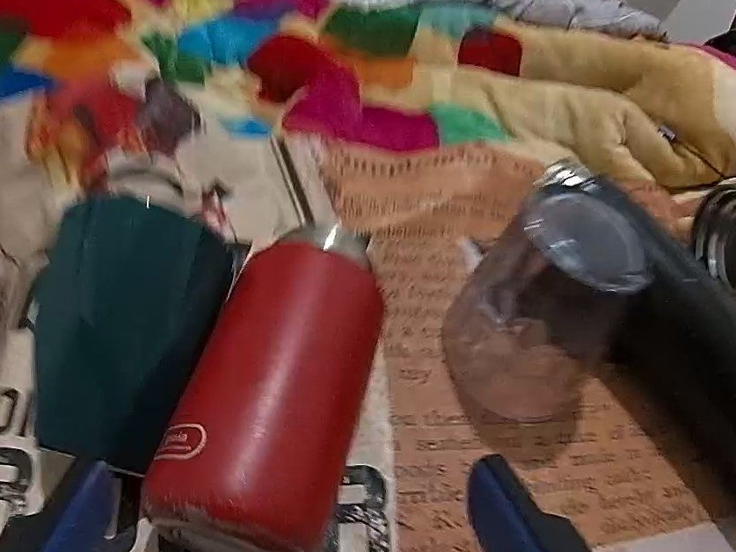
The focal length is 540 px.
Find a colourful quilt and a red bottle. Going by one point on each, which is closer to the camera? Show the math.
Colourful quilt: pixel (71, 6), depth: about 48.7 cm
Red bottle: pixel (247, 467), depth: about 15.3 cm
Comparison: 15.3 < 48.7
Closer: red bottle
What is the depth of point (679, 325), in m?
0.200
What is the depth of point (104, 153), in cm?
38.8
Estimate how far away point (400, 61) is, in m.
0.601
